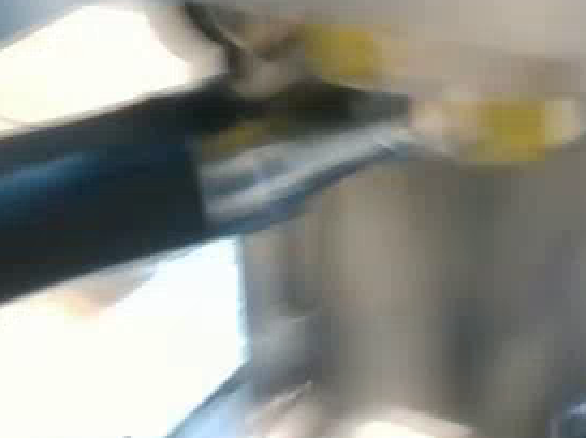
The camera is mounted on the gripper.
- Does the metal holder at pixel 477,123 lie farther from the camera than the spot at 381,310?
A: No
B: Yes
- A
- How far is the spot at 381,310 from the metal holder at pixel 477,123?
A: 64 mm
B: 118 mm
C: 219 mm
D: 406 mm
- B
- I need to know which of the spot at 381,136 and the spot at 539,162 is farther from the camera.
A: the spot at 539,162
B: the spot at 381,136
- A
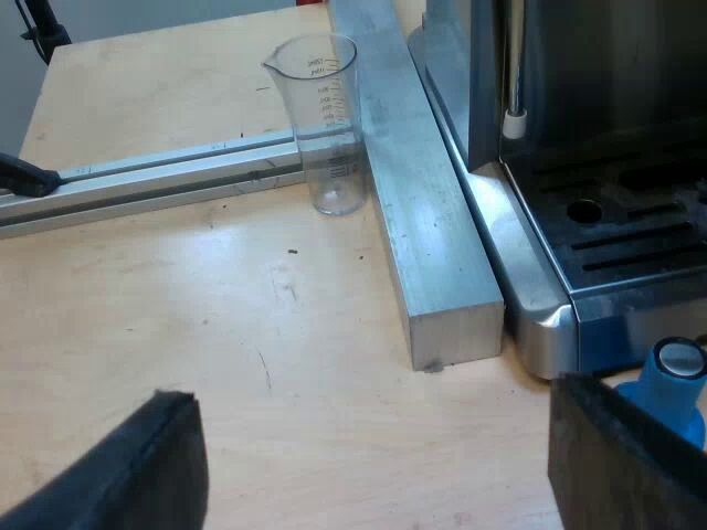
- Does the wooden table at pixel 166,320 lie farther from the camera than the blue tamper at pixel 675,387?
A: No
B: Yes
- B
- How far is the spot at 145,499 from the wooden table at pixel 166,320?
A: 172 mm
B: 354 mm
- B
- I need to know which of the espresso machine at pixel 584,165 and the spot at 64,269 is farther from the camera.
A: the espresso machine at pixel 584,165
B: the spot at 64,269
- B
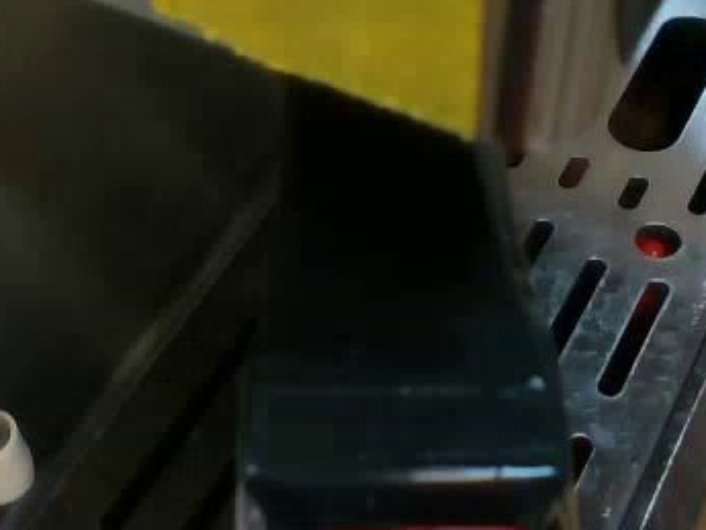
- Does the spot at 291,463 lie farther from the camera than the spot at 189,215?
A: Yes
B: No
- B
- How far is the spot at 15,297 from the spot at 189,215?
A: 63 mm
B: 120 mm
- A
- I need to know which of the spot at 531,56 and the spot at 576,277 is farther from the camera.
A: the spot at 576,277
B: the spot at 531,56
- A
